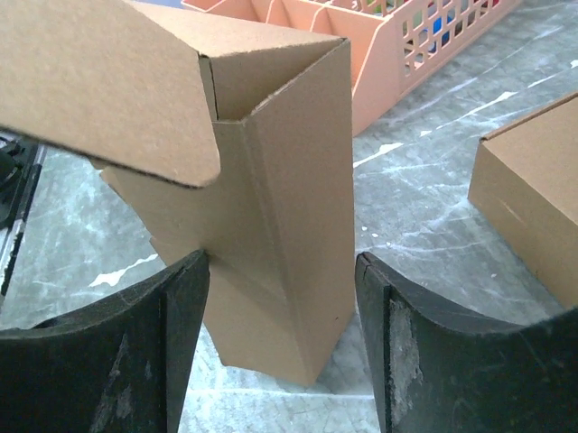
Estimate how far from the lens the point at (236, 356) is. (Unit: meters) 0.215 m
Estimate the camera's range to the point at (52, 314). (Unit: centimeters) 33.3 cm
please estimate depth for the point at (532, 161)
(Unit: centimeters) 21.0 cm
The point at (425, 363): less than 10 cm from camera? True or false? True
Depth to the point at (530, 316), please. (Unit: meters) 0.217 m
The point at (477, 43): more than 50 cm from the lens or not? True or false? False
